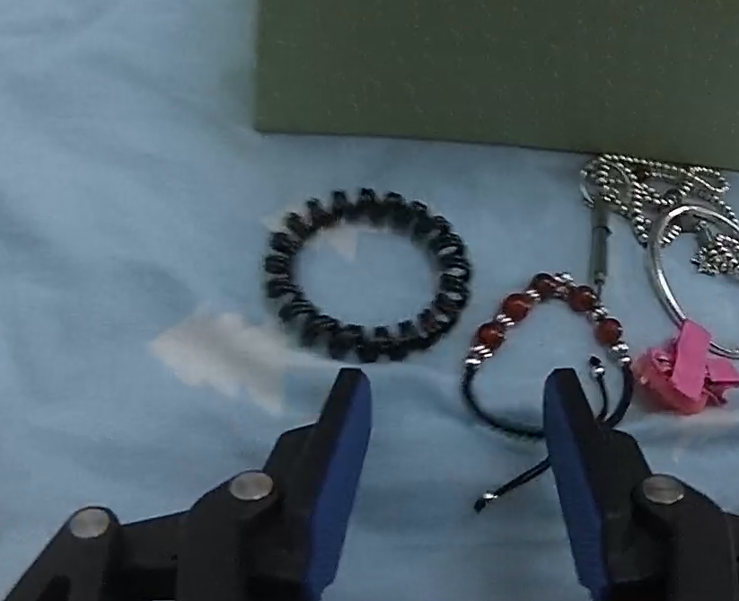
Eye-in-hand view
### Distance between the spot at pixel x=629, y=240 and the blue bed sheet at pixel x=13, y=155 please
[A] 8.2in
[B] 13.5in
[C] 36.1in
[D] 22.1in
[A] 8.2in

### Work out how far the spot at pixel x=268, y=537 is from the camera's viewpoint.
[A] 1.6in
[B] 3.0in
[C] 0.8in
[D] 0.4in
[B] 3.0in

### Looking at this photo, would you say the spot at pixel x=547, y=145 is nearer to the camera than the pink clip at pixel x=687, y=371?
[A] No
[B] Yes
[A] No

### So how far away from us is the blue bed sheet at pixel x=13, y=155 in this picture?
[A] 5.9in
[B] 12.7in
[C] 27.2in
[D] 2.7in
[A] 5.9in

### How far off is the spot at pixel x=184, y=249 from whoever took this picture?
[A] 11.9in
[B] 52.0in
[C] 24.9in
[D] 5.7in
[D] 5.7in

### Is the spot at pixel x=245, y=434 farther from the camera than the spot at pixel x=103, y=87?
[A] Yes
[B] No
[B] No

